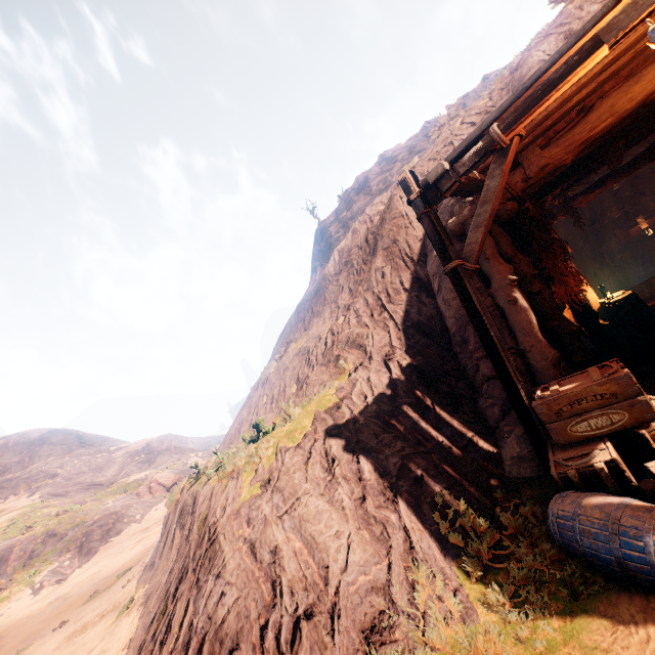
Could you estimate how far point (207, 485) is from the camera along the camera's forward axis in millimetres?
7113

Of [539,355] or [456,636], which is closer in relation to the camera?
[456,636]

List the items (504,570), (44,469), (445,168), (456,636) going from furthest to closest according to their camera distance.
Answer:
(44,469) → (445,168) → (504,570) → (456,636)

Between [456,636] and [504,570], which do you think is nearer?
[456,636]

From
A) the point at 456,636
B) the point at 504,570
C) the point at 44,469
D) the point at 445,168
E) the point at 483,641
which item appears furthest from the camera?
the point at 44,469

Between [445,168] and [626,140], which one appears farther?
[626,140]

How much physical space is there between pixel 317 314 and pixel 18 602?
2640 centimetres

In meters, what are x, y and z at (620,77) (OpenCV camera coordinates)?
(4.41, -3.76, 4.93)

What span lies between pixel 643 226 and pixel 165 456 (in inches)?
2512

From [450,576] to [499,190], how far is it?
15.8 feet

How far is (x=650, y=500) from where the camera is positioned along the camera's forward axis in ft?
10.9

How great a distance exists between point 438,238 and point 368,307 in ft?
13.9

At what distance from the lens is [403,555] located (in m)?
3.98

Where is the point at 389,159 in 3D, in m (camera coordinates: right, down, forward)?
(6.75, -18.35, 35.69)

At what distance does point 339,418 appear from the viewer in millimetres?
6086

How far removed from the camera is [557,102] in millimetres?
4707

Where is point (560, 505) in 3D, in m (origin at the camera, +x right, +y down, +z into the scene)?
(2.46, 1.87, 3.46)

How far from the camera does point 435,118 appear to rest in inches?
1410

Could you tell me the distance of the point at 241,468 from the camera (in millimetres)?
5973

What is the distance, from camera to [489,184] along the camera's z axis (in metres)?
4.38

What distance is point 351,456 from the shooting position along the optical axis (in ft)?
17.3

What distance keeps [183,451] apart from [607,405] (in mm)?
64630

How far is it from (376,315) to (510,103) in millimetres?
5305
